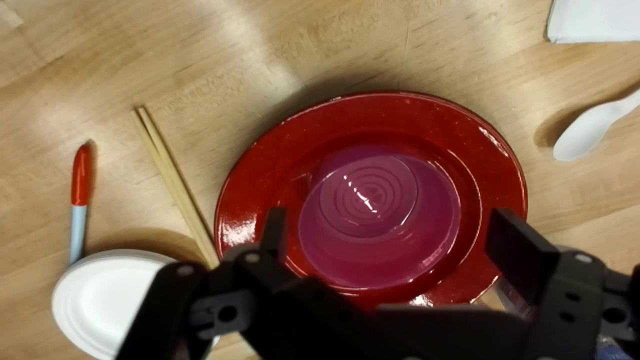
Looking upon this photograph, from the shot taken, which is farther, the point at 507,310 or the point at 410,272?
the point at 507,310

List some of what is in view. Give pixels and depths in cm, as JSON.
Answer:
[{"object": "red plate", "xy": [400, 113], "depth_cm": 25.4}, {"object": "red-capped marker", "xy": [80, 190], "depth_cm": 28.8}, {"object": "white spoon", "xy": [589, 132], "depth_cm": 29.6}, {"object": "translucent pink bowl", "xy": [370, 260], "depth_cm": 31.1}]

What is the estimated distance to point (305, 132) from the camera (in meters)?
0.257

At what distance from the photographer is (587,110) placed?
287mm

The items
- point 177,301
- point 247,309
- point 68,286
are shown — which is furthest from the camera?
point 68,286

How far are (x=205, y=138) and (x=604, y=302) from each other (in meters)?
0.256

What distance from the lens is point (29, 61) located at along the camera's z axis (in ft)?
0.813

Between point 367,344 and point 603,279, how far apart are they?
80 mm

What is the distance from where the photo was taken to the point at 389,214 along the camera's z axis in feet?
0.991

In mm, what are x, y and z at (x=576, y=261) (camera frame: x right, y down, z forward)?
(79, 25, 113)

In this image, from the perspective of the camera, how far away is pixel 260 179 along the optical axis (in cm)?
27.0

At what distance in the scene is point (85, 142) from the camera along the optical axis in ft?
0.915

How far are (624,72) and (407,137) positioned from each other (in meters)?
0.171

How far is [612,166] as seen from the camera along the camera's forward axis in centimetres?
31.4

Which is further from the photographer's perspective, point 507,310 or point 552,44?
point 507,310

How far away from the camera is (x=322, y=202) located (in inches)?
11.48

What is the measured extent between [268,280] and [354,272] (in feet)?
0.715

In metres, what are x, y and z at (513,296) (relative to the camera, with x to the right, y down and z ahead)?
(0.174, 0.105, 0.331)
